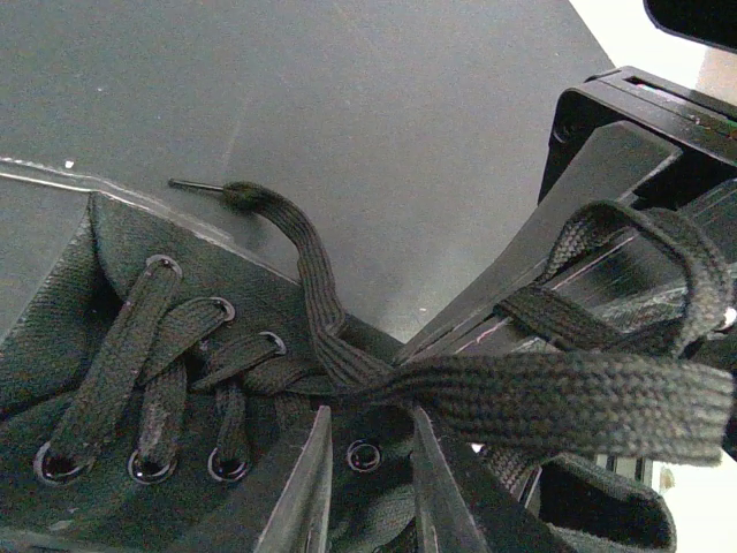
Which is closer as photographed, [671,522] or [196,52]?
[671,522]

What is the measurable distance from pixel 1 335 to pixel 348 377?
7.0cm

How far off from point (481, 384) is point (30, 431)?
0.275ft

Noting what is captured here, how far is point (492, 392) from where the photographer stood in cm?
7.8

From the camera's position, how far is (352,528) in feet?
0.367

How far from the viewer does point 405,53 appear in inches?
10.54

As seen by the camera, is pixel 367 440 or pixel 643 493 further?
pixel 643 493

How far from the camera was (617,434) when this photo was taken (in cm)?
6.6

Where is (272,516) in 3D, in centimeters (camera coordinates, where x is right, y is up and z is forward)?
(-1.2, -2.9, 5.5)

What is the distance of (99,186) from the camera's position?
0.111m

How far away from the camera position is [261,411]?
0.349ft

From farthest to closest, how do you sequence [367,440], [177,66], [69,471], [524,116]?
[524,116], [177,66], [367,440], [69,471]

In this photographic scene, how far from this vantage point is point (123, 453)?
93mm

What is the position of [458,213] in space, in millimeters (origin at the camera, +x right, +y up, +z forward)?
(50, 37, 252)

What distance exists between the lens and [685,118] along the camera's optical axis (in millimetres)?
107

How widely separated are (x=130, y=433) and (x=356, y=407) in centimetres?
5.0

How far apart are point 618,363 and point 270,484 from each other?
0.177 feet
